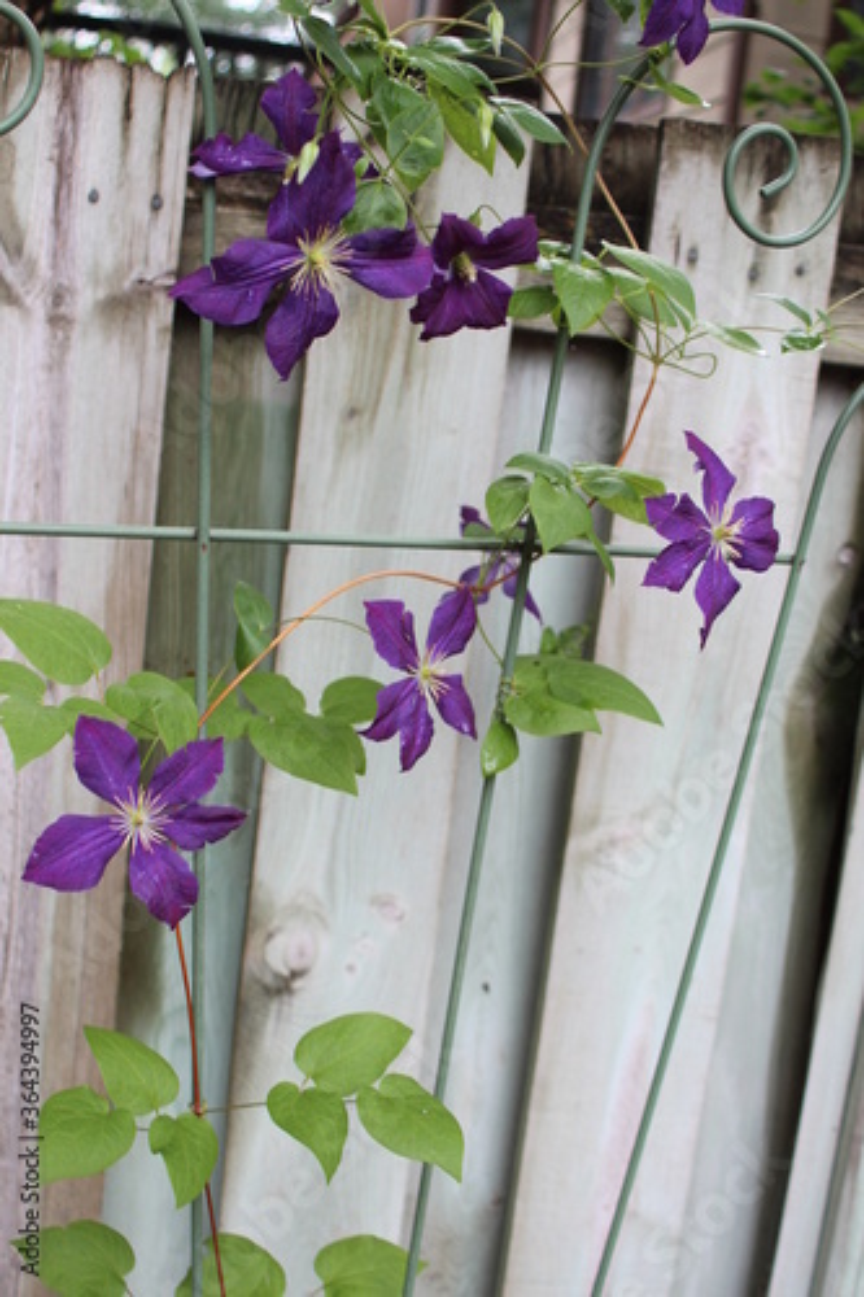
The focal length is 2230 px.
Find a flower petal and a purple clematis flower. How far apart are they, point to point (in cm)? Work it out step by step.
Flower petal: pixel (237, 281), depth ≈ 111.0 cm
Purple clematis flower: pixel (304, 263), depth ≈ 111.7 cm
Difference across the image ≈ 3.5 cm
Depth difference = 111.7 − 111.0 = 0.7 cm
Straight-line distance = √(difference across the image² + depth difference²) = √(3.5² + 0.7²) = 3.6 cm
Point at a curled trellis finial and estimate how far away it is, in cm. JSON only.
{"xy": [787, 143], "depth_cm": 123.6}
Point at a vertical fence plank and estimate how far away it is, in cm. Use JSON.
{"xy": [673, 831], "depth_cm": 145.6}
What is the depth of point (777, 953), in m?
1.525
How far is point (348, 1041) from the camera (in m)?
1.218
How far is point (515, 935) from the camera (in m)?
1.493
